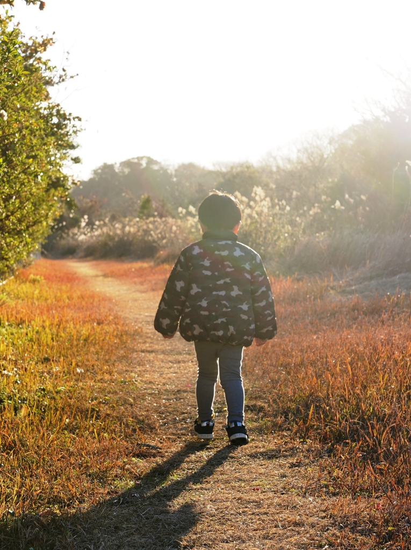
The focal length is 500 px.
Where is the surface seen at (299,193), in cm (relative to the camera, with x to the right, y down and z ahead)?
(344, -298, 1819)

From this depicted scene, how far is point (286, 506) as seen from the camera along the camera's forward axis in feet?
8.63

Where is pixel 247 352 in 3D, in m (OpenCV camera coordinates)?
(0.51, 0.94, 6.00)

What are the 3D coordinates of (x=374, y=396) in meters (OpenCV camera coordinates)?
(1.24, 0.89, 3.65)

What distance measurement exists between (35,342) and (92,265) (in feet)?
57.8

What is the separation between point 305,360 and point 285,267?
6850 millimetres

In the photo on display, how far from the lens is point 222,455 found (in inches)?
133

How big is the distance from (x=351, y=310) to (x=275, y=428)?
396 cm

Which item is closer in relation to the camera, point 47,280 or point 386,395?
point 386,395

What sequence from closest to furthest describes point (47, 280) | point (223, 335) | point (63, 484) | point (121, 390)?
point (63, 484) < point (223, 335) < point (121, 390) < point (47, 280)

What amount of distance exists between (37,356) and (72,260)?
2481 cm

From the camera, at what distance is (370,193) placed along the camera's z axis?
1260 centimetres

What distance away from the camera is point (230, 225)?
3730mm

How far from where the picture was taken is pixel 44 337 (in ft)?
19.1

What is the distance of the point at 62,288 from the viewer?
1130 centimetres

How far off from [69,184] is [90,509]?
25.6ft

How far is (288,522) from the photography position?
2467mm

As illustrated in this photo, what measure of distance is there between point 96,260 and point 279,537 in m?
25.0

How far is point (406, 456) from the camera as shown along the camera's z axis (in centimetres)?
288

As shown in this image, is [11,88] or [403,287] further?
[403,287]

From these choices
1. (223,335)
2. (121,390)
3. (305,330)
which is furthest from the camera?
(305,330)

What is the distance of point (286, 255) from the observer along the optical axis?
12164mm

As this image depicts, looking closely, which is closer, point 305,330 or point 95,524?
point 95,524
